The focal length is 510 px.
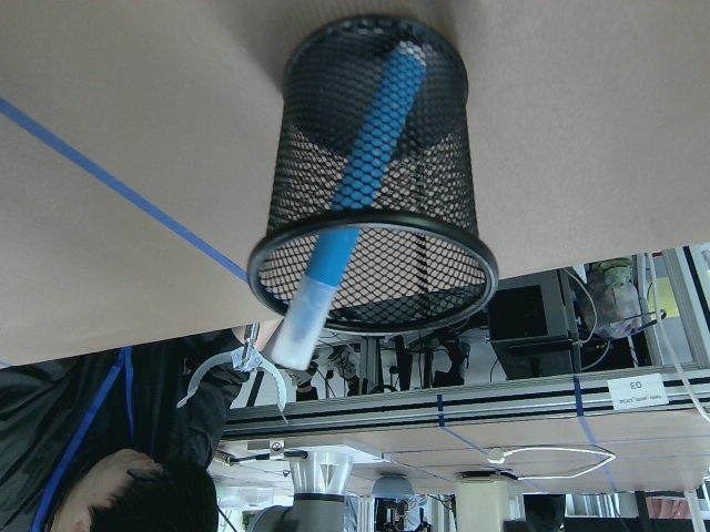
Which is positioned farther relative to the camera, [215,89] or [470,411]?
[470,411]

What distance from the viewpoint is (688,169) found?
0.858 feet

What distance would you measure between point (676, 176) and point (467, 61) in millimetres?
140

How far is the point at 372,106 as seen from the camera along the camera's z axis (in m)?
0.18

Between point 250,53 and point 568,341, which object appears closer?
point 250,53

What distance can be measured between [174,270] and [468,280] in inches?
10.12

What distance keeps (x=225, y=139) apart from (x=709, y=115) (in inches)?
8.92

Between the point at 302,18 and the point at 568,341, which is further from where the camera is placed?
the point at 568,341

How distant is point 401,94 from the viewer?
7.15 inches

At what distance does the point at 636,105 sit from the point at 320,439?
3.202 ft

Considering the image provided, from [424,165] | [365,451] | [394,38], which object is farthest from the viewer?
[365,451]

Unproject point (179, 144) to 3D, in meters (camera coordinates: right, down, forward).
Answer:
(-0.090, -0.061, 0.261)

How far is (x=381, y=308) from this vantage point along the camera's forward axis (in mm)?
224

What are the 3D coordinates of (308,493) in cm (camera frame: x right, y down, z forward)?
(-10.2, 50.8, 112.9)

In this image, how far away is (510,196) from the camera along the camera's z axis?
0.29 meters

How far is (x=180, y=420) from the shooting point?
1.00m

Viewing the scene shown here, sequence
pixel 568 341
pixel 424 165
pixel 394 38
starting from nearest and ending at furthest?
pixel 424 165 → pixel 394 38 → pixel 568 341

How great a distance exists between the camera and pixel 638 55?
20.5 centimetres

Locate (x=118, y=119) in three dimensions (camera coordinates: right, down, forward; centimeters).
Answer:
(-11.4, -7.0, 24.7)

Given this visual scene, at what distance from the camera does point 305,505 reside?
112.1cm

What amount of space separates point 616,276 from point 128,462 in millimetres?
1434

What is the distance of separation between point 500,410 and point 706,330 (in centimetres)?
35.5

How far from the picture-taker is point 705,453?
1098 millimetres
